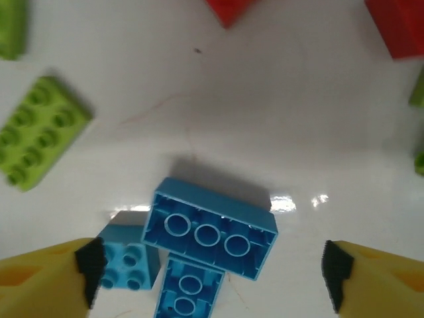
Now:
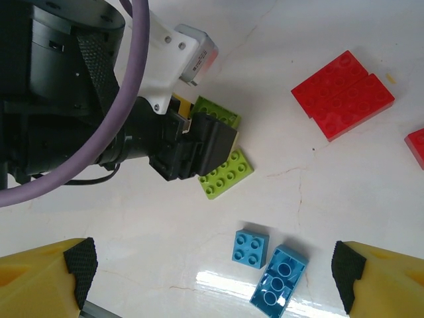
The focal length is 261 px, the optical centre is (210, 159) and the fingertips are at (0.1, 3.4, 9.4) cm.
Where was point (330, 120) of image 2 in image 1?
out of view
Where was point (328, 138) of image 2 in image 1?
[224, 21]
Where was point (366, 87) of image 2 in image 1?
out of view
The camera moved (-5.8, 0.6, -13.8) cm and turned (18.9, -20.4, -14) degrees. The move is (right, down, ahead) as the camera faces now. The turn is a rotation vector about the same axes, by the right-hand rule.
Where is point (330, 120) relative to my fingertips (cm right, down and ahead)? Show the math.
Same point in image 1: out of view, so can't triangulate
Estimated depth ≈ 24.6 cm
Right of the camera = (x - centre x) × depth / focal length = (330 - 210) × 24.6 / 261 = 11.3 cm
Down from the camera = (y - centre y) × depth / focal length = (120 - 159) × 24.6 / 261 = -3.7 cm
From the fingertips = (right, down, depth) - fingertips = (11.3, -3.7, 24.6) - (0.1, 3.4, 9.4) = (11.2, -7.1, 15.2) cm
Between the fingers? no
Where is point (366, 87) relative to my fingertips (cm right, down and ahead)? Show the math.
Same point in image 1: out of view, so can't triangulate
Estimated depth ≈ 23.3 cm
Right of the camera ≈ 14.1 cm
Down from the camera ≈ -6.4 cm
From the fingertips = (right, down, depth) - fingertips = (14.1, -6.4, 23.3) - (0.1, 3.4, 9.4) = (14.0, -9.8, 13.9) cm
Between the fingers? no
